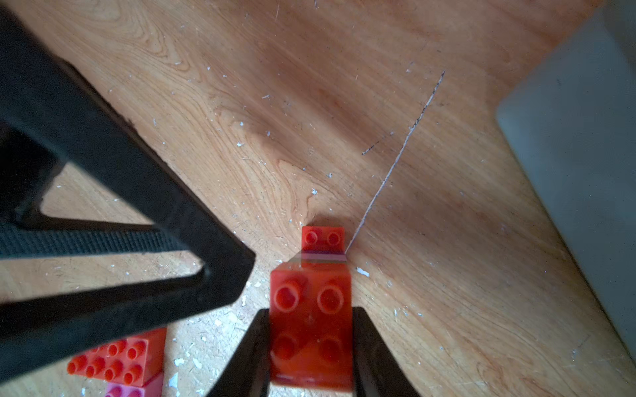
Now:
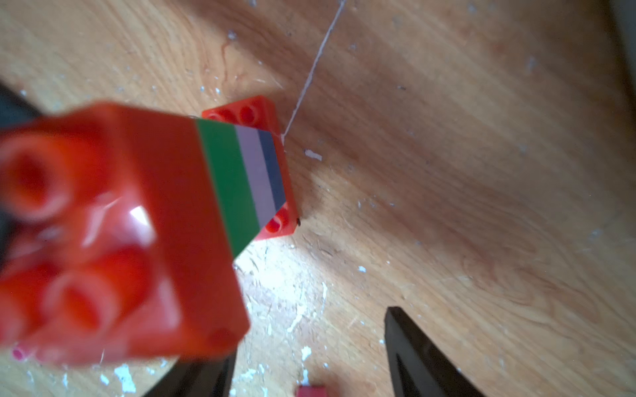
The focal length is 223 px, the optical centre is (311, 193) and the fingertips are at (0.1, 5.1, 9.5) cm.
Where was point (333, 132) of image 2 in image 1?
[377, 257]
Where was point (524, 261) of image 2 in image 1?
[526, 372]
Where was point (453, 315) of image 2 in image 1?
out of view
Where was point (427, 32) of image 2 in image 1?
[436, 202]
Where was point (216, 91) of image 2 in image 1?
[299, 223]
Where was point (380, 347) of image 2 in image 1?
out of view
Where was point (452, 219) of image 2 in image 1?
[465, 330]
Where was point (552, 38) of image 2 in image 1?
[512, 214]
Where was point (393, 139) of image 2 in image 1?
[418, 266]
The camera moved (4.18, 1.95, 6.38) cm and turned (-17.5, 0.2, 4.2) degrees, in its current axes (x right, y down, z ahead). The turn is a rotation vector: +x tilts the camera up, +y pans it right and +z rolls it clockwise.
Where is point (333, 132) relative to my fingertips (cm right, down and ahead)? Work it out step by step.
Match in image 1: (377, 257)
Lens distortion: small, but non-square pixels can throw off triangulation
Estimated depth ≈ 12.2 cm
Right of the camera ≈ 1.2 cm
Down from the camera ≈ -3.1 cm
From the fingertips = (right, down, depth) − fingertips = (1.2, -3.1, 12.2) − (0.1, 5.1, 9.5) = (1.1, -8.2, 2.7) cm
Is that point where the fingertips would close? no
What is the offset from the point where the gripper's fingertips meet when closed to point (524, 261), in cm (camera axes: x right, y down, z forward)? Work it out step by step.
Match in image 1: (526, 372)
Lens distortion: small
With the camera's turn undone = (526, 372) rotated by (17.5, -0.2, -4.2) degrees = (500, 267)
Disparity in x = 500 − 524 = -24 px
Pixels from centre = 500 − 311 = 189 px
Depth = (focal length × move right − pixels from centre × move ahead) ÷ disparity = (223 × 4.18 − 189 × 6.38) ÷ (-24) = (932.14 − 1205.82) ÷ (-24) = -273.68 ÷ (-24) = 11.4 cm
Right of the camera ≈ 11.0 cm
Down from the camera ≈ 3.2 cm
From the fingertips = (right, down, depth) − fingertips = (11.0, 3.2, 11.4) − (0.1, 5.1, 9.5) = (10.9, -1.9, 1.9) cm
Is that point where the fingertips would close? no
